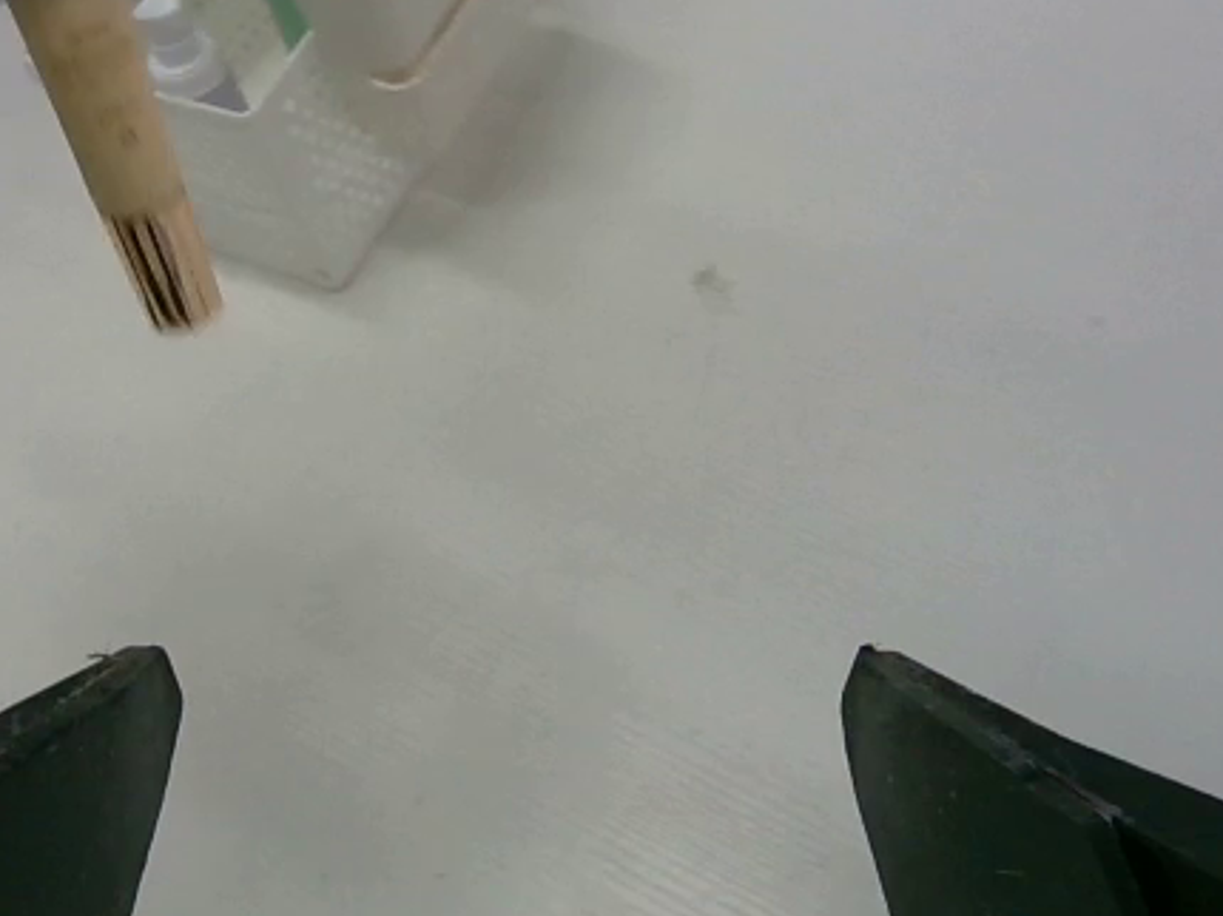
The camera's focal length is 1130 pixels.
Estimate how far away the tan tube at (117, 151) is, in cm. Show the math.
Physical span ~ 1.8 cm
Endpoints: (80, 166), (167, 131)
Span in pixels = sqrt((167 - 80)**2 + (166 - 131)**2) = 94 px
Distance from the camera = focal length * physical span / span in pixels = 1130 * 1.8 / 94 = 21.6 cm
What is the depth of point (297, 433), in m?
0.448
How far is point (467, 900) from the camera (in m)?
0.353
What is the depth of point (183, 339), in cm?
48.3
